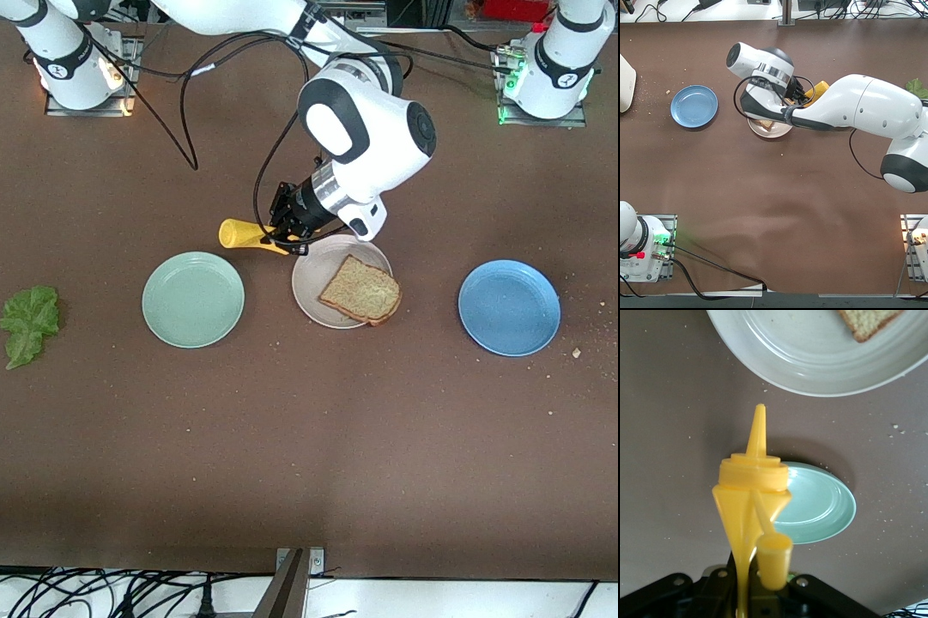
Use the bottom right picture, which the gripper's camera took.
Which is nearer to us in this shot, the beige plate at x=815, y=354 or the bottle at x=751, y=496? bottle
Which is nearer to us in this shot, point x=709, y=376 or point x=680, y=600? point x=680, y=600
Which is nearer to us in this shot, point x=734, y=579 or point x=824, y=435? point x=734, y=579
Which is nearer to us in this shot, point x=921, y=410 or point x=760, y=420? point x=760, y=420
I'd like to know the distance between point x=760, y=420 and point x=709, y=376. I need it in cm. 11.7
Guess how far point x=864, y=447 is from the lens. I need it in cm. 29.9
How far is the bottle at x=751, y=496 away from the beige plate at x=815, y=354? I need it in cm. 14.9
